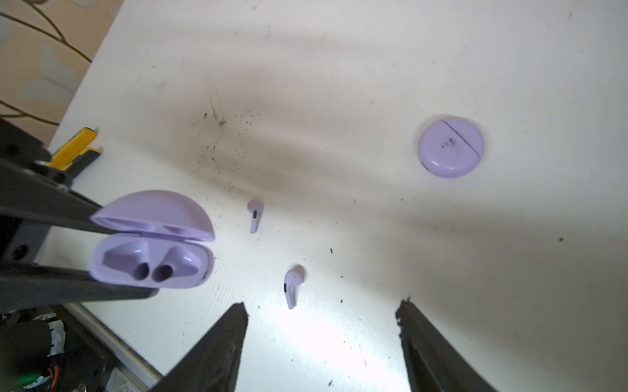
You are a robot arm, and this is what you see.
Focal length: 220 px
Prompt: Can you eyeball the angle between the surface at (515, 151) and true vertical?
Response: 90°

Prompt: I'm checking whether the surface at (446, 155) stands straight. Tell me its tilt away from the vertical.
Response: 81°

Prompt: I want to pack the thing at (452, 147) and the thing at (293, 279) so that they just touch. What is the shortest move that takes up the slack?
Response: 14.2 cm

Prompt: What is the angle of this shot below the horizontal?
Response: 68°

